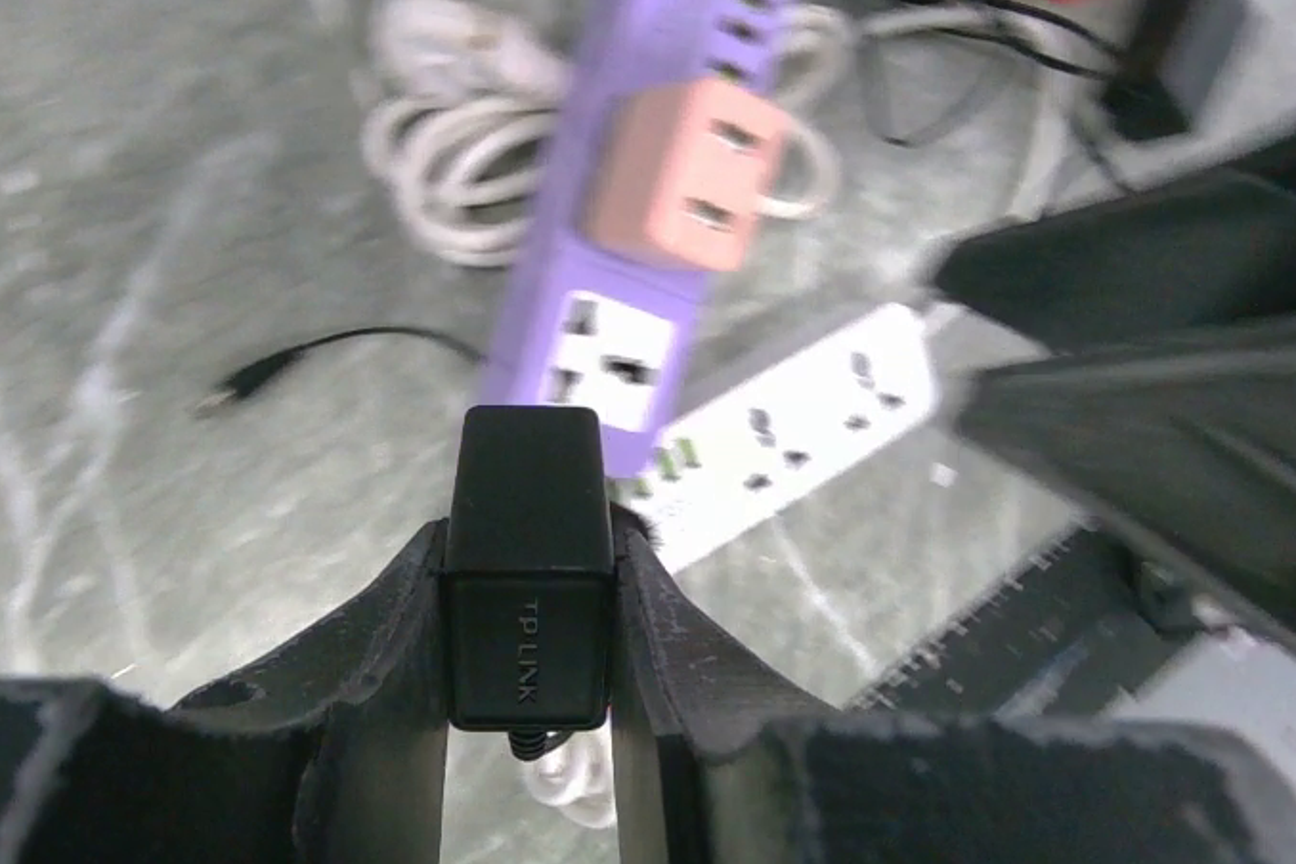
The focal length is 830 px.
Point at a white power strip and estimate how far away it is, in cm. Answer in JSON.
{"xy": [799, 419], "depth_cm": 30.4}
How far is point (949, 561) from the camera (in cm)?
39.1
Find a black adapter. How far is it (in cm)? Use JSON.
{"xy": [528, 559], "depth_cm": 11.8}
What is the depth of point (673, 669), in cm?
8.3
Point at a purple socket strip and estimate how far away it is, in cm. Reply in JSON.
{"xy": [597, 316], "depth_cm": 23.0}
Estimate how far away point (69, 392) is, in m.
0.234
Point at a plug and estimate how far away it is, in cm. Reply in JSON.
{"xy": [687, 171], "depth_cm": 18.4}
